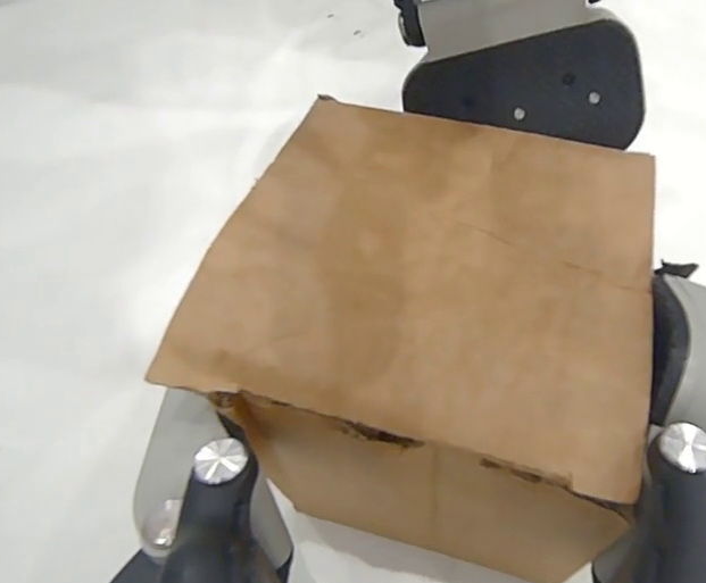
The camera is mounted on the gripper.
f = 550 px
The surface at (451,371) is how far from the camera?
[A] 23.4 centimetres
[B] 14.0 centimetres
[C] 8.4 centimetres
C

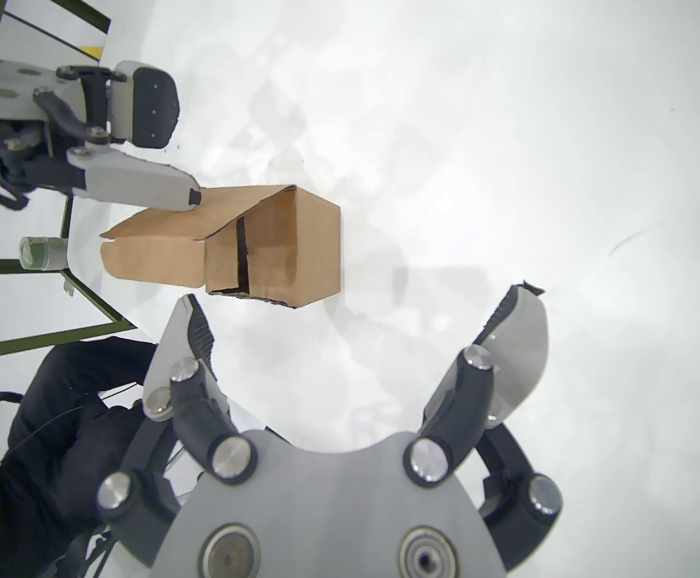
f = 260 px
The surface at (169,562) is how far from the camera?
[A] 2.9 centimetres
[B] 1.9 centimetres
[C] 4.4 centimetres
C

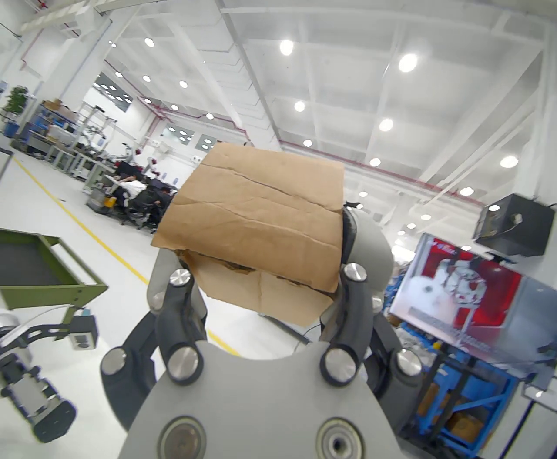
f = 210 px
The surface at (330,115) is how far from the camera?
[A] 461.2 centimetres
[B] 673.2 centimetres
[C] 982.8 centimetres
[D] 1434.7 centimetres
A

